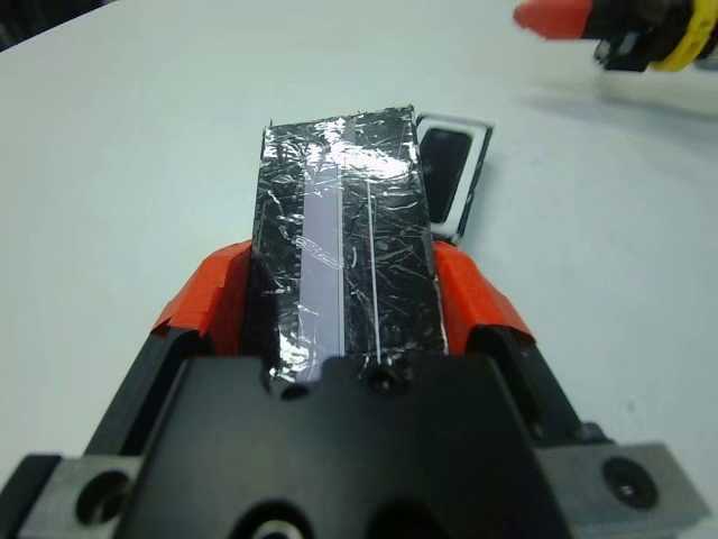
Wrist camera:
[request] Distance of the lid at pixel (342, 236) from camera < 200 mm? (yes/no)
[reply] yes
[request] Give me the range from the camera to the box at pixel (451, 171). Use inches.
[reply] 7.6 in
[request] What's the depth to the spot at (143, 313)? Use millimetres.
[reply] 169 mm
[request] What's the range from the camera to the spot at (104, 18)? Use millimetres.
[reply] 416 mm
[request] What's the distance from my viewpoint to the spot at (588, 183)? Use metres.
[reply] 0.211 m
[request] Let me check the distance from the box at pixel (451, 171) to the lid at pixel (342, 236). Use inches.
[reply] 4.3 in
